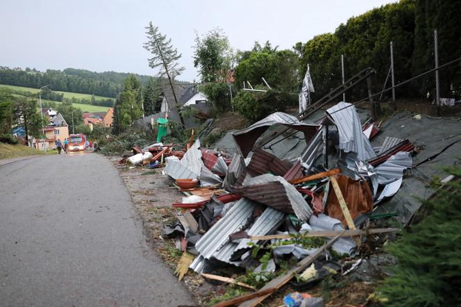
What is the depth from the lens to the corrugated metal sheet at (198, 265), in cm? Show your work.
Opposite edges: (203, 257), (194, 271)
Real size across the line of sight ≈ 24.0 cm
Size in the image = √((203 - 194)² + (271 - 257)²) = 17 px
Focal length ≈ 410 px
Distance from the camera = focal length · real size / size in the image = 410 · 24.0 / 17 = 578.8 cm
